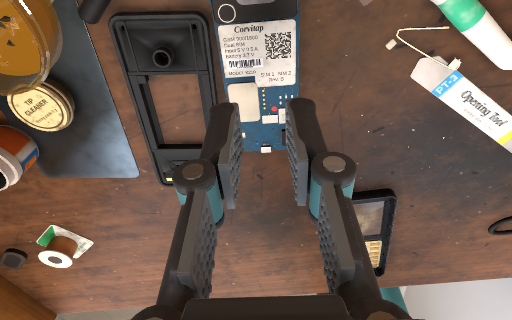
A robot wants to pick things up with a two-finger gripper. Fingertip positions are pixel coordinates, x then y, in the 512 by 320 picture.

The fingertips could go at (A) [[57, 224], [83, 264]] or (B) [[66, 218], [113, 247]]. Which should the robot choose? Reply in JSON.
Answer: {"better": "A", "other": "misses"}

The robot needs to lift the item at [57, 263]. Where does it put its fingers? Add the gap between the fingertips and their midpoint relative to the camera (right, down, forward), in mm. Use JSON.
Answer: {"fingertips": [[38, 245], [89, 245]], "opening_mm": 48, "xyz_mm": [-178, 79, 283]}

